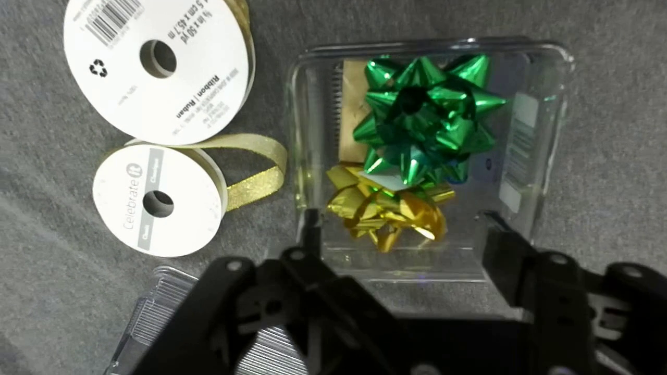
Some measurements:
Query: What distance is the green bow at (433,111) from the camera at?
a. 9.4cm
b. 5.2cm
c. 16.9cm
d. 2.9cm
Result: c. 16.9cm
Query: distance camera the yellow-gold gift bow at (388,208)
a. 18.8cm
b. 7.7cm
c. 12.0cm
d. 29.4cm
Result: a. 18.8cm
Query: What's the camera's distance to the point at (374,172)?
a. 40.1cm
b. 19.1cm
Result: b. 19.1cm
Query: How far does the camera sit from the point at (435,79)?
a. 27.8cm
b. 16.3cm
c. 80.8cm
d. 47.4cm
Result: b. 16.3cm
